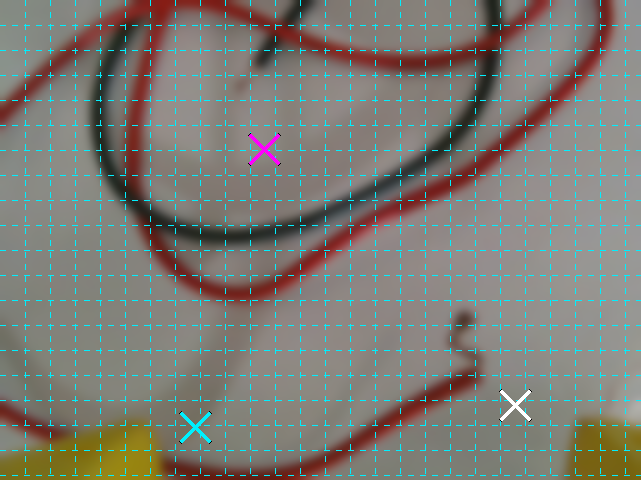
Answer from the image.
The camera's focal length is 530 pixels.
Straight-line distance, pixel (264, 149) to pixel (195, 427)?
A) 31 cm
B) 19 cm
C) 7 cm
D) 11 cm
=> C) 7 cm
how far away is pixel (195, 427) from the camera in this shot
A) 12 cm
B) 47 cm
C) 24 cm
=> A) 12 cm
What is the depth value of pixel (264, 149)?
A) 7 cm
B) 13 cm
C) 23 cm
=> B) 13 cm
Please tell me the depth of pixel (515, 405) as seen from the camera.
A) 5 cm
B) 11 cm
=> B) 11 cm
